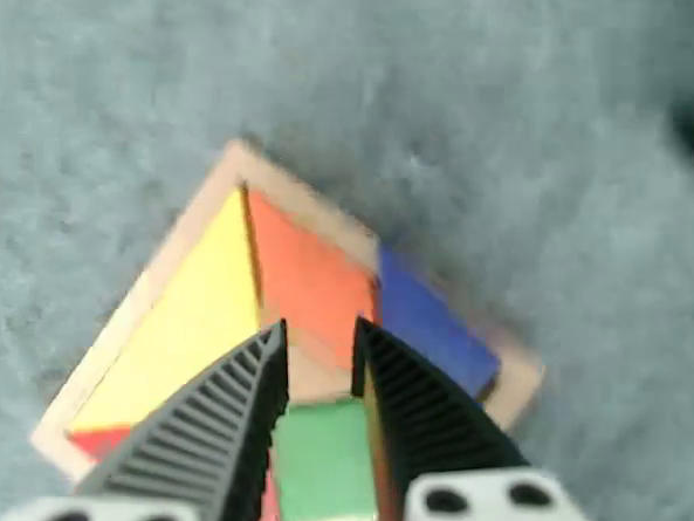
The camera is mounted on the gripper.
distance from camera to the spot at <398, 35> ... 16.4 centimetres
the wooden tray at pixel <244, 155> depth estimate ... 16.7 centimetres
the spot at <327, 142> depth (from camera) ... 17.0 centimetres
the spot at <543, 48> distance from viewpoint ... 15.8 centimetres
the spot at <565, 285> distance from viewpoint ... 16.2 centimetres
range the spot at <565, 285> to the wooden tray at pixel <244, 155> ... 10.8 centimetres
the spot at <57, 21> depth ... 18.1 centimetres
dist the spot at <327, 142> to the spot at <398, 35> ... 3.9 centimetres
